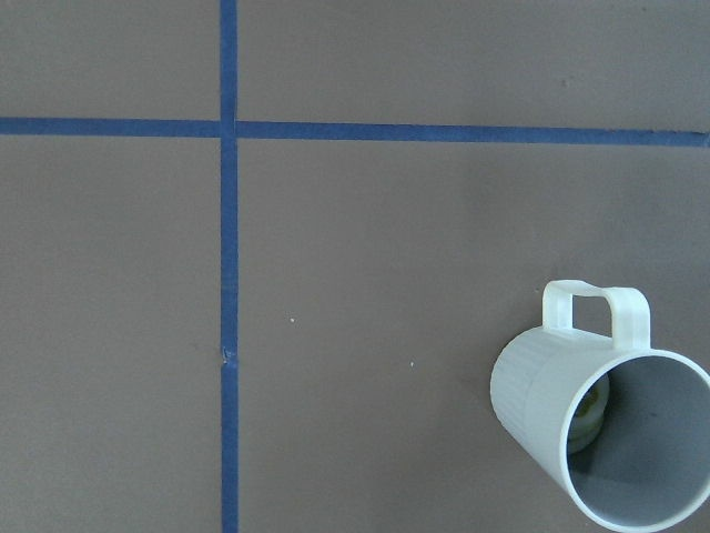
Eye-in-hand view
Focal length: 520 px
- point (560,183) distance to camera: 32.4 centimetres
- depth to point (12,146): 29.1 centimetres
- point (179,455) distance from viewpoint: 30.6 centimetres
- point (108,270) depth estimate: 29.9 centimetres
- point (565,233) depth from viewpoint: 32.5 centimetres
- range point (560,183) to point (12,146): 32.5 centimetres
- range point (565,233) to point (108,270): 27.8 centimetres
